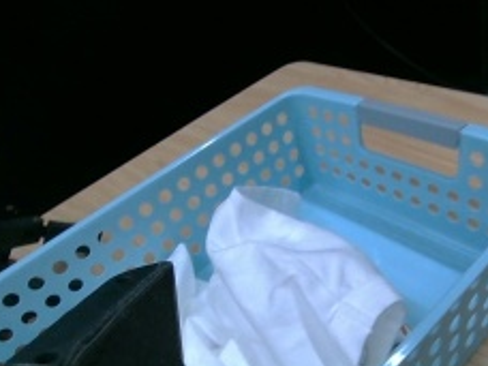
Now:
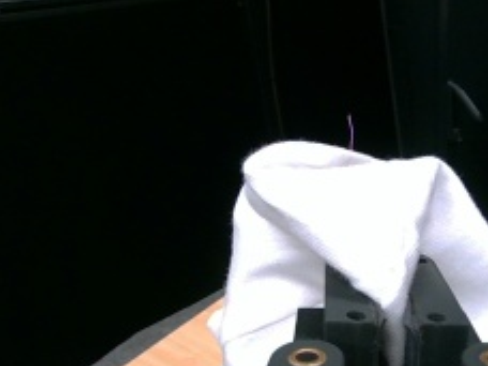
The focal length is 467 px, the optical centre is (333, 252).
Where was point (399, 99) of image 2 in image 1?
out of view
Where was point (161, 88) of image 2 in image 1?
out of view
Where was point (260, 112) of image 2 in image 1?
out of view
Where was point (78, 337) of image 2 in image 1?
hidden
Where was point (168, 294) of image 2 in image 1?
hidden
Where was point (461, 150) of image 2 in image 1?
out of view
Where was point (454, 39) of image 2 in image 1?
out of view
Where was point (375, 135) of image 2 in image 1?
out of view
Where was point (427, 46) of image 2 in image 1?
out of view
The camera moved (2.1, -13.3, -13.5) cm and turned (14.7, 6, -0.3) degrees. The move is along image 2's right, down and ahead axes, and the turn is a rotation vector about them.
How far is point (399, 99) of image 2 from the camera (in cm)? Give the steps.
Same point in image 1: out of view, so can't triangulate
Estimated depth ≈ 139.2 cm
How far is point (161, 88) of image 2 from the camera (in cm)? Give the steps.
Same point in image 1: out of view, so can't triangulate
Estimated depth ≈ 122.5 cm
